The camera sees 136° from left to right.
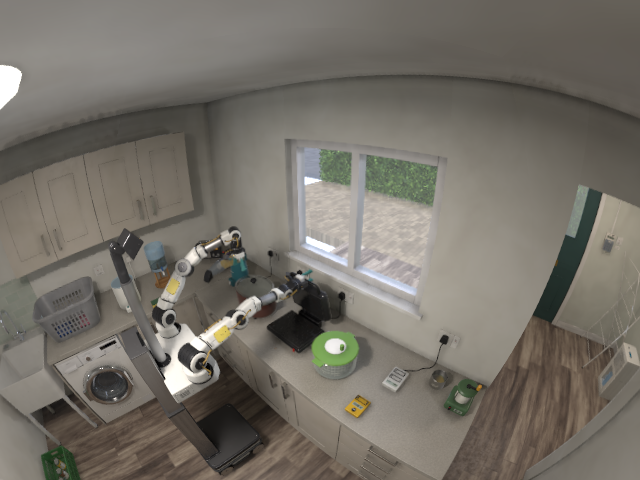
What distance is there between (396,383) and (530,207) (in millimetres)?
1036

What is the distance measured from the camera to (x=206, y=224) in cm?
252.5

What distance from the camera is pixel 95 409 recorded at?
1388mm

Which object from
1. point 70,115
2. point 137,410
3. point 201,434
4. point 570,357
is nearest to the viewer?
point 70,115

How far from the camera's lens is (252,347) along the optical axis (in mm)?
1482

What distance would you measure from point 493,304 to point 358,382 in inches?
30.52

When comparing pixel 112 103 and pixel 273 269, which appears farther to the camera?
pixel 273 269

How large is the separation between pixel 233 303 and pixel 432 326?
133.8cm

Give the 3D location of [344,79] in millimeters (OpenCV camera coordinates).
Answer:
(120, -788, 1163)

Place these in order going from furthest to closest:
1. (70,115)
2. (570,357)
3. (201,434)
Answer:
(570,357)
(201,434)
(70,115)

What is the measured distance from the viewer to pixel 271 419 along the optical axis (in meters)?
1.851

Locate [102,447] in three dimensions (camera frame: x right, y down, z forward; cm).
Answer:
(-184.8, 176.3, 126.0)

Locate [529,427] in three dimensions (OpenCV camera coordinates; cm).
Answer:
(185.1, 165.6, 145.7)

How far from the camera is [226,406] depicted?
1704mm

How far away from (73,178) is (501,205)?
240.5 cm

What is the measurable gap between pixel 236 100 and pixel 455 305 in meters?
1.984

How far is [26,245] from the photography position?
1.048 metres

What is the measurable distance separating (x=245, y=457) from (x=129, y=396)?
1.151 m

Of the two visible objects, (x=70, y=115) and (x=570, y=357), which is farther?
(x=570, y=357)

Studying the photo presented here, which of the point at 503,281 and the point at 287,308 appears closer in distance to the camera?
the point at 503,281

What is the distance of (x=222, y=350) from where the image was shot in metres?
2.129

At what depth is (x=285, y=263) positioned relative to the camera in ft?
6.647

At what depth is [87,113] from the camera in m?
1.024
